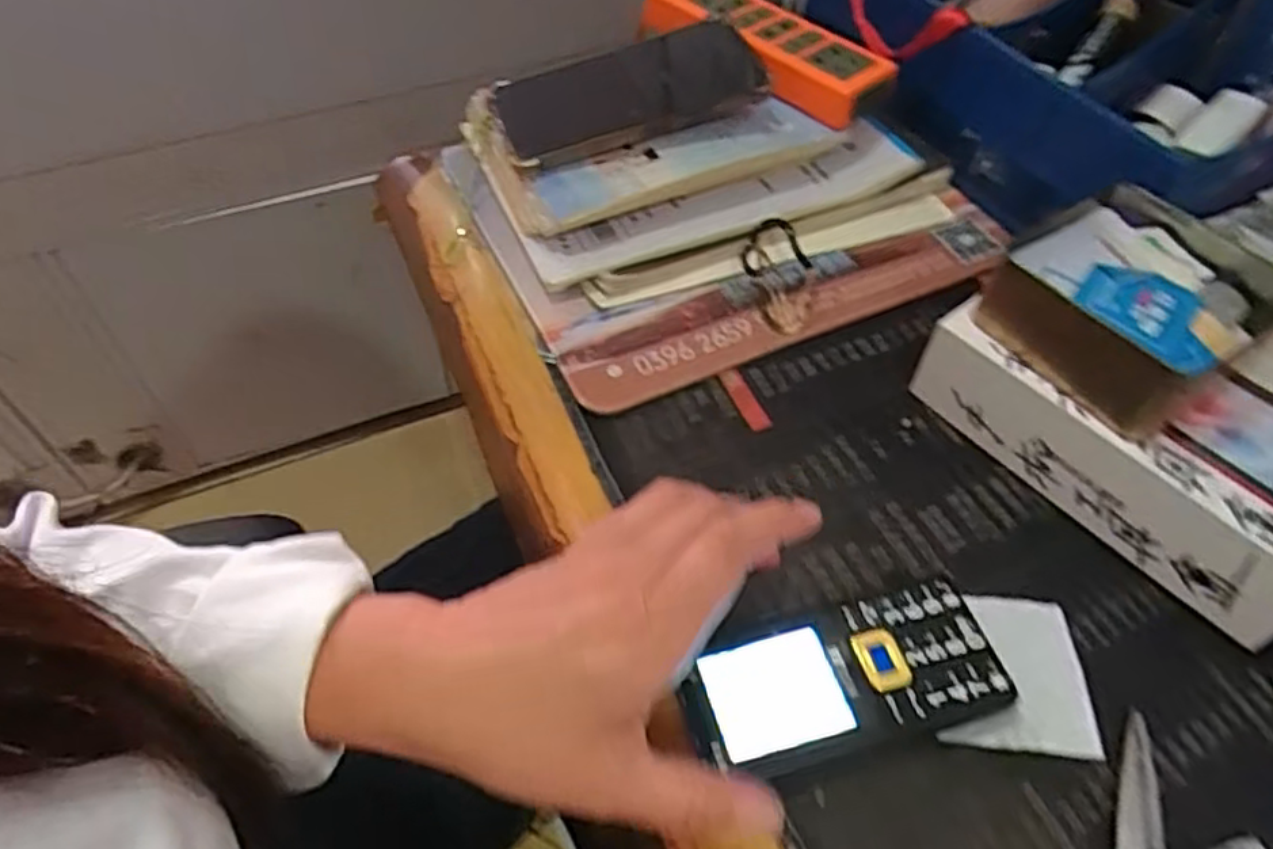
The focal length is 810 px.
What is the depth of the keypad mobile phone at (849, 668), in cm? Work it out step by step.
Edges: (686, 725), (990, 642)
Actual size parallel to the image plane: about 12.3 cm
Size in pixels = sqrt((990 - 686)^2 + (725 - 642)^2) = 315 px
Distance from the camera = focal length * actual size / size in pixels = 810 * 12.3 / 315 = 31.6 cm
